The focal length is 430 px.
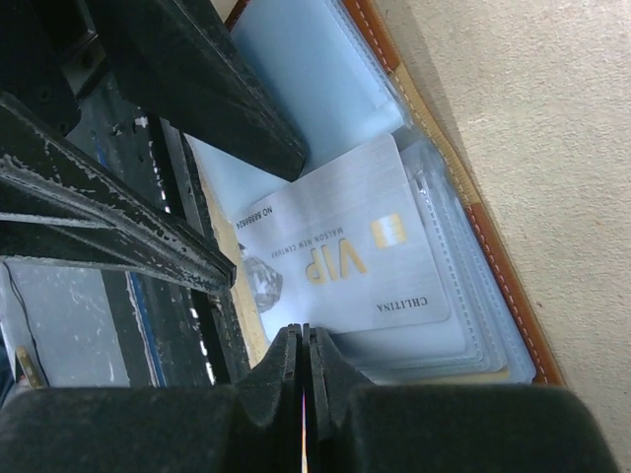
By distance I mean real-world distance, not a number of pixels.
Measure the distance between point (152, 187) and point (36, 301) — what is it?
12.33 inches

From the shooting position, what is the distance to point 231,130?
14.1 centimetres

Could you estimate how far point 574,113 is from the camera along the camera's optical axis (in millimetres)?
102

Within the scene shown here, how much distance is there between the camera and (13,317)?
549 mm

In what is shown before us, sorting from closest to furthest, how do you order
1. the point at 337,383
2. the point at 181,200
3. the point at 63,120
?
the point at 337,383 → the point at 63,120 → the point at 181,200

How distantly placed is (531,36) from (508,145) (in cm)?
2.6

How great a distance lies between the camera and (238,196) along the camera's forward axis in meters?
0.170

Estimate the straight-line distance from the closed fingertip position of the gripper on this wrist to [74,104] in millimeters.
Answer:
116

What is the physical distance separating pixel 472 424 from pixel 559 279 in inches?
3.69

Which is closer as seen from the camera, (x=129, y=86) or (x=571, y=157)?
(x=571, y=157)

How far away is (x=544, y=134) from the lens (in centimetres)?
10.7

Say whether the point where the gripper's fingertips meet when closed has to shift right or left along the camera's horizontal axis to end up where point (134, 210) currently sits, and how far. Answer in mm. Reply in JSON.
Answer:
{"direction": "left", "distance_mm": 41}

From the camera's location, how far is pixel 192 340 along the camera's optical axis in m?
0.244

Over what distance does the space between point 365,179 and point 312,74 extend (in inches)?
1.48

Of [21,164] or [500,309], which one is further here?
[500,309]

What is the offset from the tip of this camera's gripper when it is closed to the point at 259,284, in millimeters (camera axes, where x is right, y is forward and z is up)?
(-18, 25, 19)

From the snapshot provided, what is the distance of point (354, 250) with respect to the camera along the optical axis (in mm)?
135

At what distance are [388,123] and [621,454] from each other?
0.105m

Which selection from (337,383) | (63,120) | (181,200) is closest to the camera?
(337,383)

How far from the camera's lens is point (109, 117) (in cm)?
26.5

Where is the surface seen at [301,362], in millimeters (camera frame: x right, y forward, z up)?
(-4, 107, -31)

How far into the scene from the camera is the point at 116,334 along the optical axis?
0.311 m

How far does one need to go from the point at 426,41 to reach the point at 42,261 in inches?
5.21

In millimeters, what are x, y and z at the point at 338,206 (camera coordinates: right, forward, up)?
(7, 136, 10)

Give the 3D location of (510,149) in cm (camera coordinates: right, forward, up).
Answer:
(5.1, 11.3, 2.3)

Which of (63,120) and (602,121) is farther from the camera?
(63,120)

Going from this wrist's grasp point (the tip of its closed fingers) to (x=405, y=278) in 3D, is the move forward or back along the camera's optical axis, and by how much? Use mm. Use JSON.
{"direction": "back", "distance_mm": 22}
